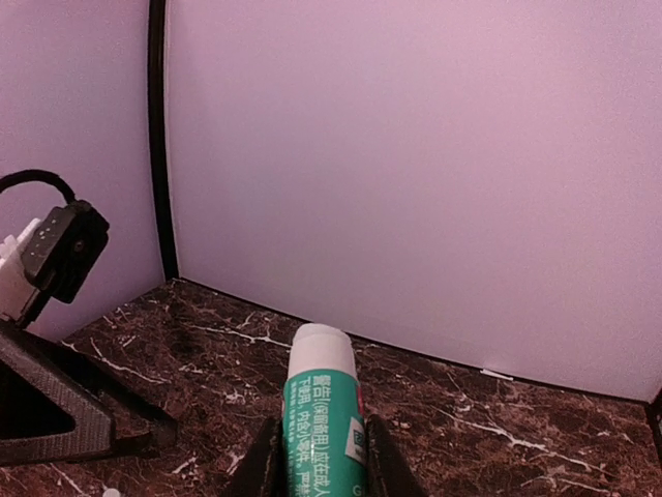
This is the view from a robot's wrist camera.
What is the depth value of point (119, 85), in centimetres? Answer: Point (119, 85) sits about 65.5 cm away.
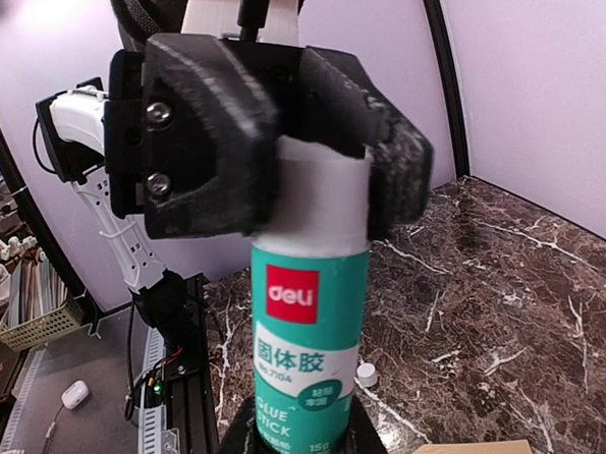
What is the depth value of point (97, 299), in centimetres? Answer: Point (97, 299) sits about 73.0 cm away.
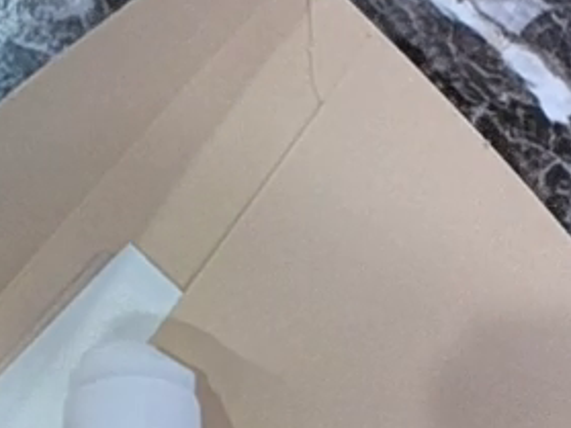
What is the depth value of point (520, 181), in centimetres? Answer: Point (520, 181) sits about 11.6 cm away.
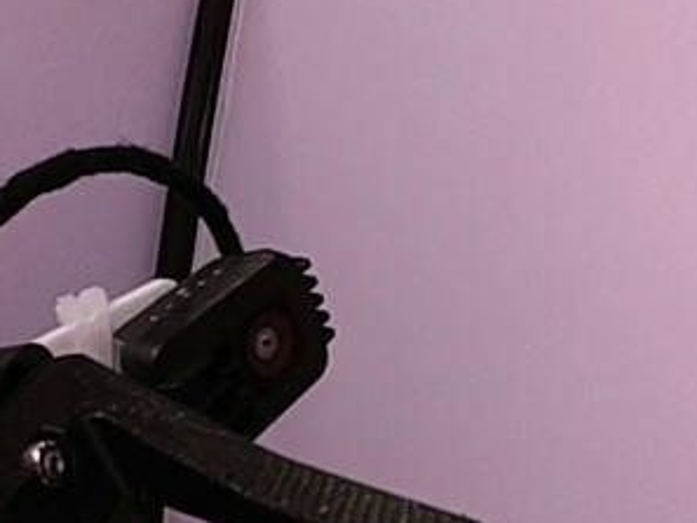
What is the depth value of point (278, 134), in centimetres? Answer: Point (278, 134) sits about 84.4 cm away.
